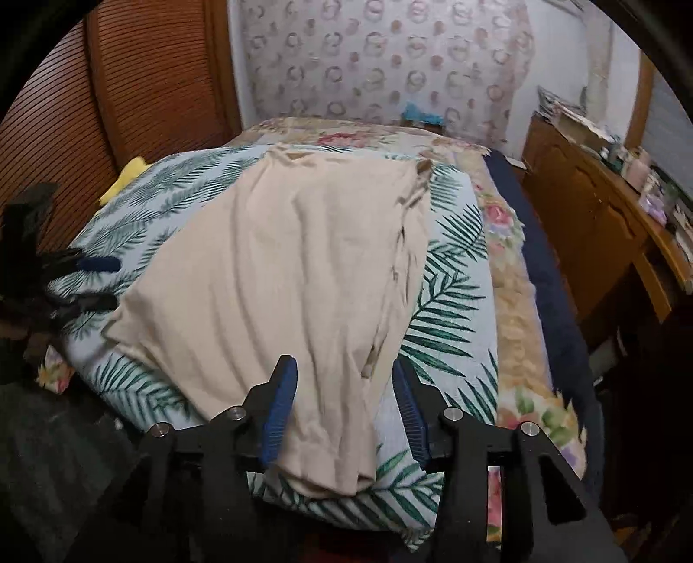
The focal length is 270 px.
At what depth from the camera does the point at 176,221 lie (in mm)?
304

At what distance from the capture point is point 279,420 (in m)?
0.085

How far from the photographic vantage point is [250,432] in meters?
0.071

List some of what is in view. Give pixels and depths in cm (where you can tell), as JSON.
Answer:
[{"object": "leaf sheet", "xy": [451, 303], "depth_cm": 22.3}, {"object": "floral bedspread", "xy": [511, 303], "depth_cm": 53.6}, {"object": "louvred wooden door", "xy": [143, 87]}, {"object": "yellow cloth", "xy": [123, 178]}]

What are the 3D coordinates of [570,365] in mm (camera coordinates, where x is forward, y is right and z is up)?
(429, 486, -152)

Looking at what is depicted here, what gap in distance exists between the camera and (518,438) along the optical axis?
62 millimetres

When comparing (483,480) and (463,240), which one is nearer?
(483,480)

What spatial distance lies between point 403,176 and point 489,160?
1.088 m

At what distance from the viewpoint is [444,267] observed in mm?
250

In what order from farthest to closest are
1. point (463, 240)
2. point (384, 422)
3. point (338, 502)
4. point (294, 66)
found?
point (294, 66) → point (463, 240) → point (384, 422) → point (338, 502)

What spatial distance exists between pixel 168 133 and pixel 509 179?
4.924ft

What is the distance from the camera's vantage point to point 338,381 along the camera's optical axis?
17.1cm

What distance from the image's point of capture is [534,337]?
47.9cm

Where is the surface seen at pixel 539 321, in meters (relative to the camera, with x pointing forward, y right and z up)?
(0.503, 0.435, -0.059)

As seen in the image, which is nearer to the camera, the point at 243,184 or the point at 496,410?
the point at 496,410

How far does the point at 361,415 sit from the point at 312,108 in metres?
2.266

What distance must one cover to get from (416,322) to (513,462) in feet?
0.514

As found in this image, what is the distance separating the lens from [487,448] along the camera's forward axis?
0.203 feet
